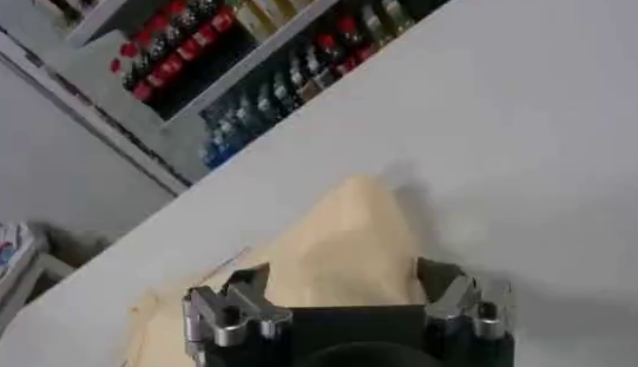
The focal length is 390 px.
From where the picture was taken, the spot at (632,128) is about 19.6 cm away.
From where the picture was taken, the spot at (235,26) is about 117.6 cm away.
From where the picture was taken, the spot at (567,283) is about 16.9 cm away.
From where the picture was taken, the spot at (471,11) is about 37.9 cm away.
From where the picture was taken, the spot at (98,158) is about 212.0 cm away.
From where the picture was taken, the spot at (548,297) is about 17.1 cm away.
